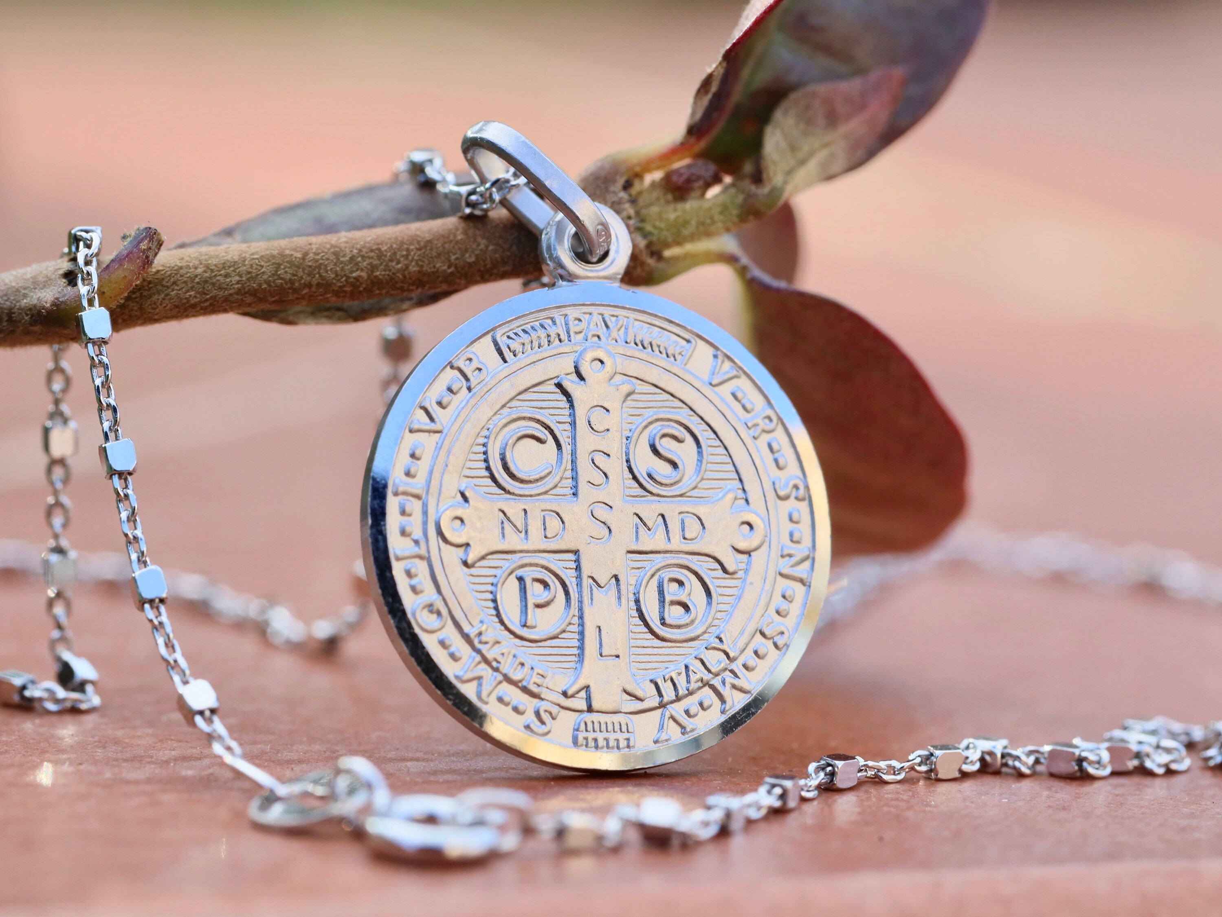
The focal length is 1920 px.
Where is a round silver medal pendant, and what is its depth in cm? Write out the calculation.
Pixel: (596, 521)
Opposite edges: (548, 228), (655, 761)
Size in the image = √((655 - 548)² + (761 - 228)²) = 544 px
Real size ≈ 2.2 cm
Depth = focal length · real size / size in the image = 1920 · 2.2 / 544 = 7.8 cm
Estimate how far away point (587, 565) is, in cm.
7.8
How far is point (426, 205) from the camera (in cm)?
8.6
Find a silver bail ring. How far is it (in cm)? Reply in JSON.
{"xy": [539, 184], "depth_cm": 8.0}
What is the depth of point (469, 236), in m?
0.082
